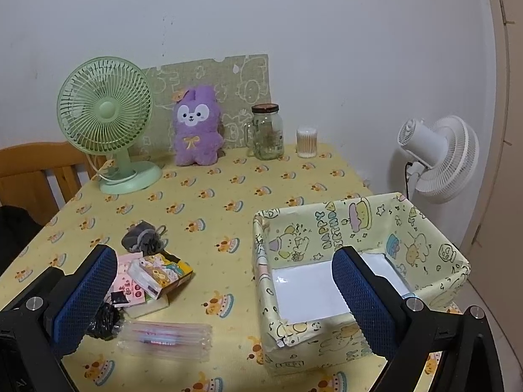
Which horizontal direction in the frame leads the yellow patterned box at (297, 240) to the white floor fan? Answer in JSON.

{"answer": "right"}

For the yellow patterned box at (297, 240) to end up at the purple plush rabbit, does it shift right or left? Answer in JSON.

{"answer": "left"}

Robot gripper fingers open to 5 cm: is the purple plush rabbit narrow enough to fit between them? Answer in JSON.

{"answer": false}

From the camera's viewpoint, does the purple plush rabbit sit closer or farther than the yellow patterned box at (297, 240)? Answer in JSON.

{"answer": "farther"}

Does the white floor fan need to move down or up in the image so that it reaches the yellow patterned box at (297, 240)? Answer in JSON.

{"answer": "down"}

